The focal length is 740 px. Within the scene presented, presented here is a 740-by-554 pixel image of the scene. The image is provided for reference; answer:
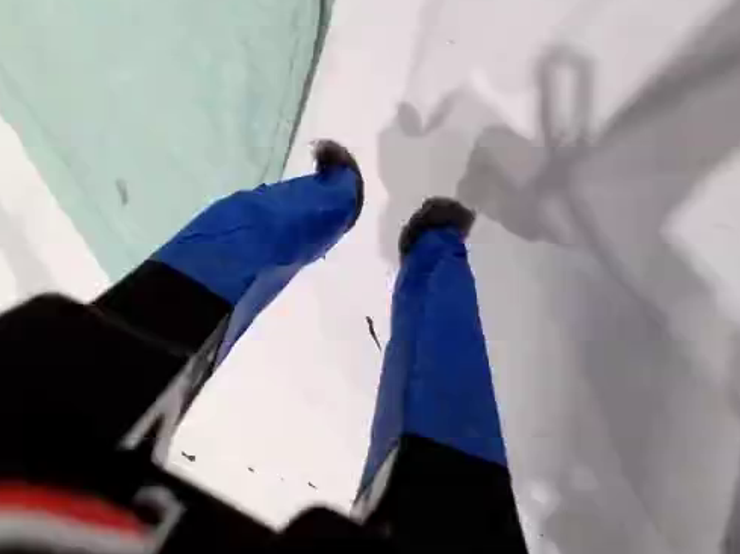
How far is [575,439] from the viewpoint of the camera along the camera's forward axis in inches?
8.54

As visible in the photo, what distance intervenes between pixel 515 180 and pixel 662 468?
0.089 metres

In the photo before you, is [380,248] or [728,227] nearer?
[728,227]

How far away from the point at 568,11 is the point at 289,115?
11.3 cm

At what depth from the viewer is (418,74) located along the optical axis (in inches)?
8.90

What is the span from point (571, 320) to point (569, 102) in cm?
6.0

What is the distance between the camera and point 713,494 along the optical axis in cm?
19.0

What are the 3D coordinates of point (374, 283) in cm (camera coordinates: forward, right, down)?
(25.9, 0.2, 0.2)

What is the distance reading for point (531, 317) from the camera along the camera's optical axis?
8.57 inches

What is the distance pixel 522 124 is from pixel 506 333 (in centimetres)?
6.4

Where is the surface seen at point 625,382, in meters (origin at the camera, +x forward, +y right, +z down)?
(0.201, 0.070, 0.029)

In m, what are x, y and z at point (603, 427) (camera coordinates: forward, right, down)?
(0.209, 0.067, 0.043)

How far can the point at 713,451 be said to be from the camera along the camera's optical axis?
0.616 ft

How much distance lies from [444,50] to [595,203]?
0.064m

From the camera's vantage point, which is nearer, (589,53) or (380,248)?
(589,53)

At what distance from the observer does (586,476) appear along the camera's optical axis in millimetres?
217

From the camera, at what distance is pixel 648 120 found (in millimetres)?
178

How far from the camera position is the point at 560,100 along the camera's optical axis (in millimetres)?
194

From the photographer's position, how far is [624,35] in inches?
6.97

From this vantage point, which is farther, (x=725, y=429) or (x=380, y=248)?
(x=380, y=248)
